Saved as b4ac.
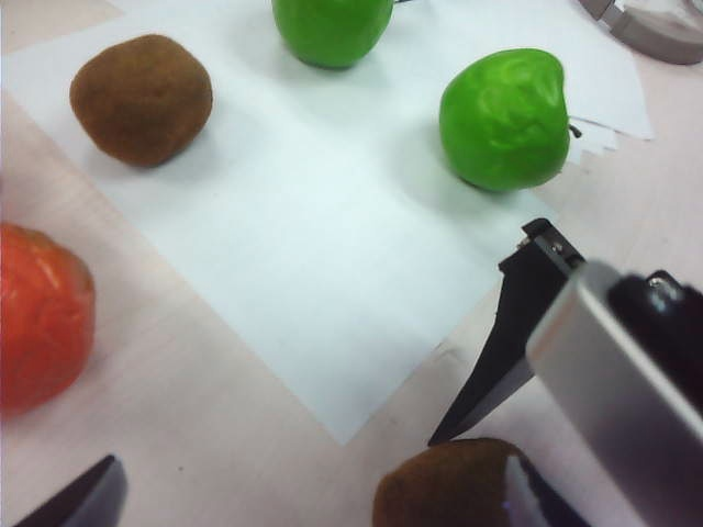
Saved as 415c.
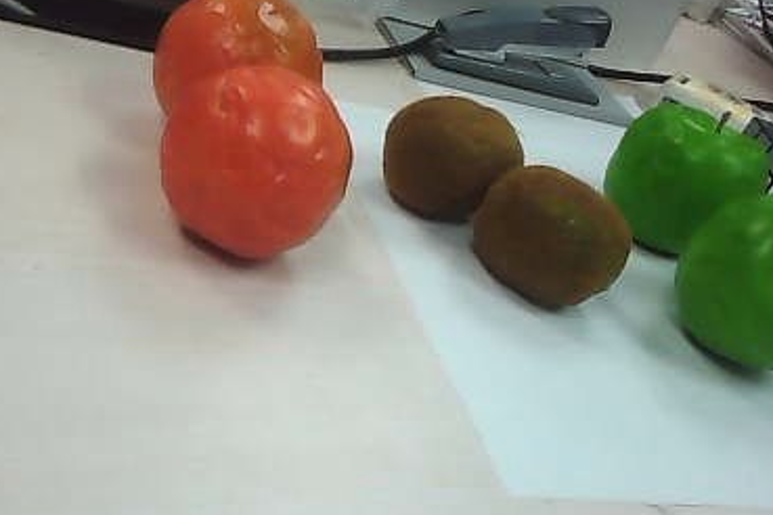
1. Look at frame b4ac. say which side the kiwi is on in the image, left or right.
left
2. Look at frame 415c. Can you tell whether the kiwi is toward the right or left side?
right
